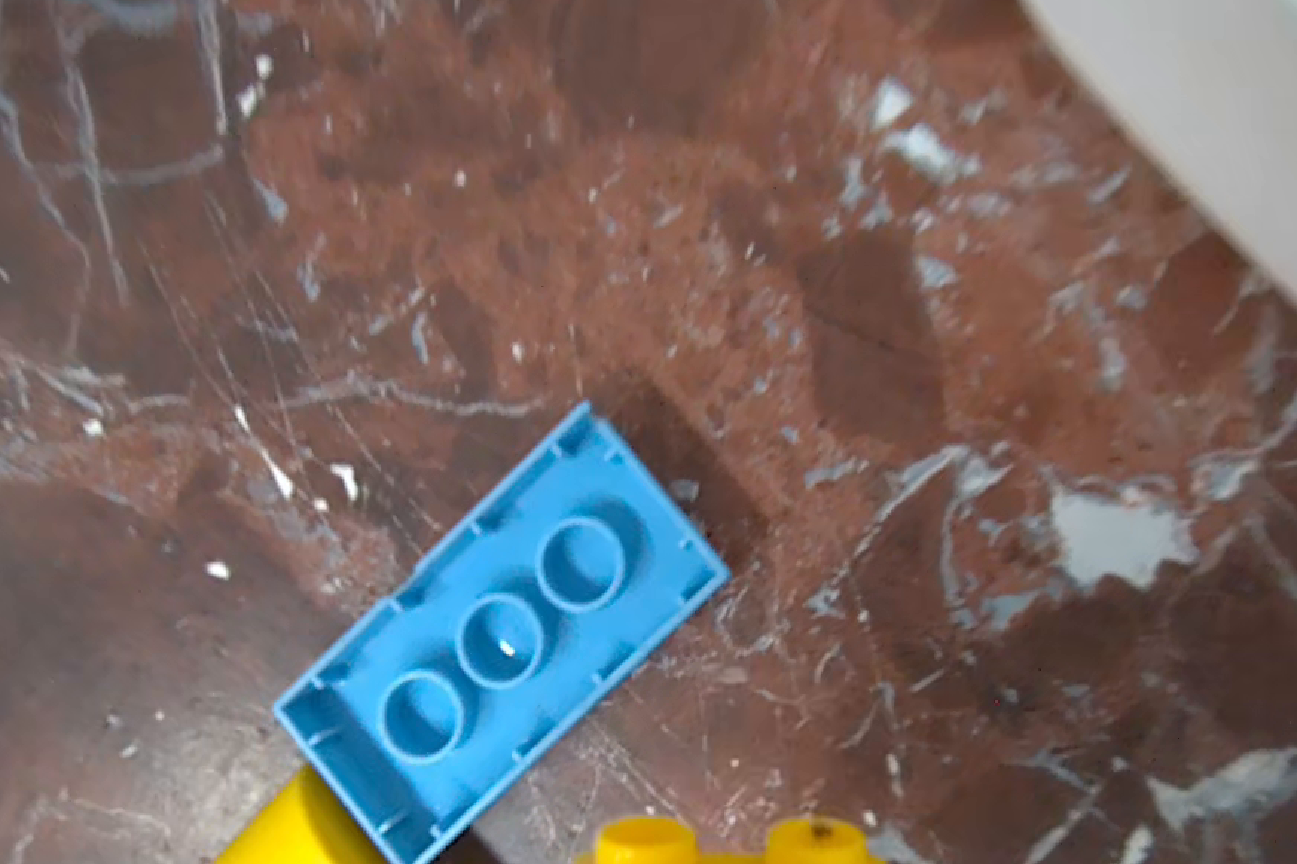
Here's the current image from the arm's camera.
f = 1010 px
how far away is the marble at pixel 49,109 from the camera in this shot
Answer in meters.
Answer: The depth is 0.166 meters.
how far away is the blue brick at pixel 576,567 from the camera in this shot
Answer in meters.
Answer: The depth is 0.150 meters.
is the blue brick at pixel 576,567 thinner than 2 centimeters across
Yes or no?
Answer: No
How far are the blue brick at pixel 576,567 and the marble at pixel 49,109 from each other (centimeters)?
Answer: It comes to 11.5 centimeters.
